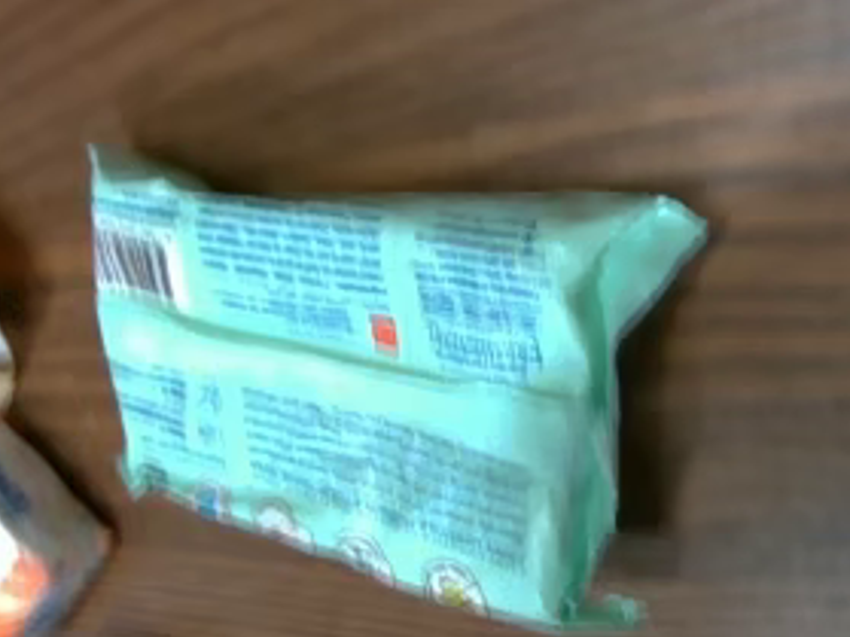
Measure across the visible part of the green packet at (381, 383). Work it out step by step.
True span ~ 6.7 cm
Endpoints: (365, 571), (398, 197)
Apparent span = sqrt((398 - 365)**2 + (571 - 197)**2) = 375 px
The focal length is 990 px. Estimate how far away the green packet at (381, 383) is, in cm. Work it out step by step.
Depth = focal length * true span / apparent span = 990 * 6.7 / 375 = 17.7 cm
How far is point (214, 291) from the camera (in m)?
0.177
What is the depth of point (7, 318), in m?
0.255
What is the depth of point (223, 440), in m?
0.186
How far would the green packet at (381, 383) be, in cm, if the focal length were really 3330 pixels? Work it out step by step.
Depth = focal length * true span / apparent span = 3330 * 6.7 / 375 = 59.5 cm
